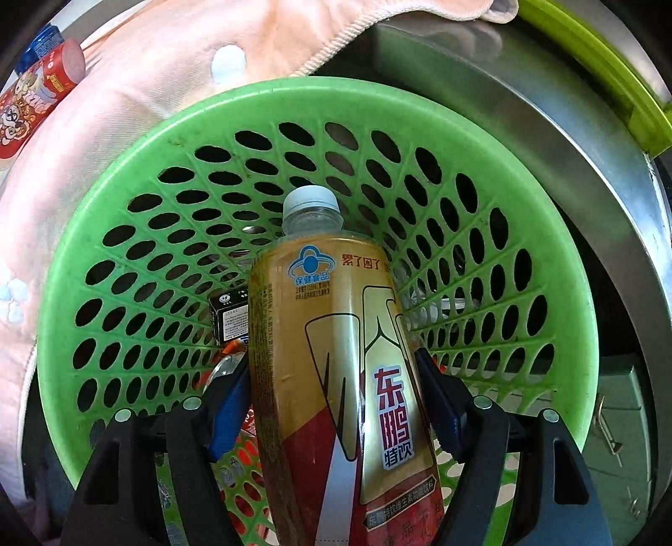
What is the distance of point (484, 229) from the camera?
107mm

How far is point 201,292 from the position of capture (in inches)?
7.47

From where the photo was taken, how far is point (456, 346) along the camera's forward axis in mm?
165

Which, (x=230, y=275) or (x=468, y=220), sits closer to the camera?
(x=468, y=220)

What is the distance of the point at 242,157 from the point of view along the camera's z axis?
0.373 feet

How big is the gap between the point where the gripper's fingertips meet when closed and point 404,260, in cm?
8.7

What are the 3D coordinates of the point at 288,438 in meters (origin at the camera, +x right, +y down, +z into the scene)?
(-0.015, 0.048, 0.070)

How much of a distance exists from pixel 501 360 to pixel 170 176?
20.0 cm

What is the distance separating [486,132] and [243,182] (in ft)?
0.41

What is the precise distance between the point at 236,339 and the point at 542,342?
0.734ft

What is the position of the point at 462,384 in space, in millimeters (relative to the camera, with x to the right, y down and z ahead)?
(48, 37, 84)

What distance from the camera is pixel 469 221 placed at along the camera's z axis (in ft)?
0.37

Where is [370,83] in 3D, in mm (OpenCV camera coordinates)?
(15, -86, 85)

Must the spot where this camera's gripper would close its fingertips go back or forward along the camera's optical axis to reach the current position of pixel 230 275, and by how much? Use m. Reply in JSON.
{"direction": "forward", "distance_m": 0.074}

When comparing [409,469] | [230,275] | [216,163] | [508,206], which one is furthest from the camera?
[230,275]

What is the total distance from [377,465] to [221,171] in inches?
5.72

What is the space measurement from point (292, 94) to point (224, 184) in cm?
6.2

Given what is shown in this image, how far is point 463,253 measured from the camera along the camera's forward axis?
0.421ft

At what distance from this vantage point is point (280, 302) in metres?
0.09

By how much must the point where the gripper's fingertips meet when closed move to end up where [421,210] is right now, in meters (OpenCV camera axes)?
(0.045, -0.077, 0.001)

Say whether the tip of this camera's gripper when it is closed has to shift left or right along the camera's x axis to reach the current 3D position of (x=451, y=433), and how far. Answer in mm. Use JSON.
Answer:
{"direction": "right", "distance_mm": 37}

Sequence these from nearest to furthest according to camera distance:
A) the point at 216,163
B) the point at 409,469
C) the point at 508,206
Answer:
the point at 409,469, the point at 508,206, the point at 216,163

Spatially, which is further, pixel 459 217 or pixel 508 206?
pixel 459 217

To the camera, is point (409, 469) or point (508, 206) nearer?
point (409, 469)

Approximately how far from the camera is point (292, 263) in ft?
0.30

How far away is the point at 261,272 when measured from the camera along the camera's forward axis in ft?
0.32

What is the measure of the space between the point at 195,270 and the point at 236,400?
117 millimetres
